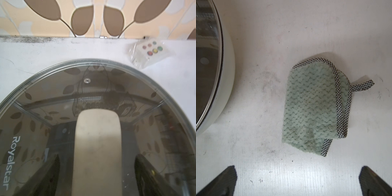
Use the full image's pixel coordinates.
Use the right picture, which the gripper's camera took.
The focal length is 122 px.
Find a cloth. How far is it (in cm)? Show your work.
Pixel: (311, 108)
Edges: (286, 93), (348, 119)
Span in pixels = sqrt((348 - 286)^2 + (119 - 93)^2) = 67 px
Actual span: about 12.0 cm
Distance = focal length * actual span / span in pixels = 122 * 12.0 / 67 = 21.9 cm
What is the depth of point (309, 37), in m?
0.24
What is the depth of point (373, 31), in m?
0.22
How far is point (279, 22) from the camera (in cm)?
25.4
